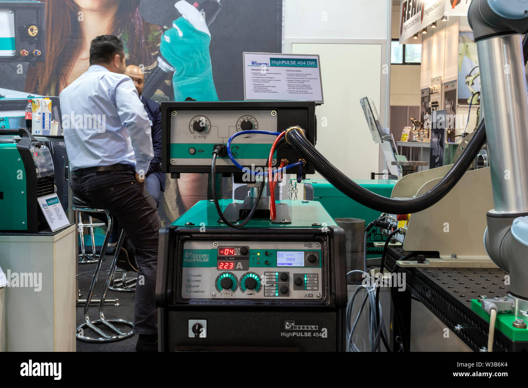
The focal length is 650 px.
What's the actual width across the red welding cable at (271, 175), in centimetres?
roughly 1.2 centimetres
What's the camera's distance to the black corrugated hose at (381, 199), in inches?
Maybe 68.8 inches.
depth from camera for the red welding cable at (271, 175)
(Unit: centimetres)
Approximately 176.7 centimetres.
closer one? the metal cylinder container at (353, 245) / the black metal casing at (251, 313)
The black metal casing is nearer the lens.
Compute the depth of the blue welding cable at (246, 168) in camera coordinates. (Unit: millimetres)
1826 millimetres, roughly.
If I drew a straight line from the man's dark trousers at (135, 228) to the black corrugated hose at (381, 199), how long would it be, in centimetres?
That's roughly 179.1 centimetres.
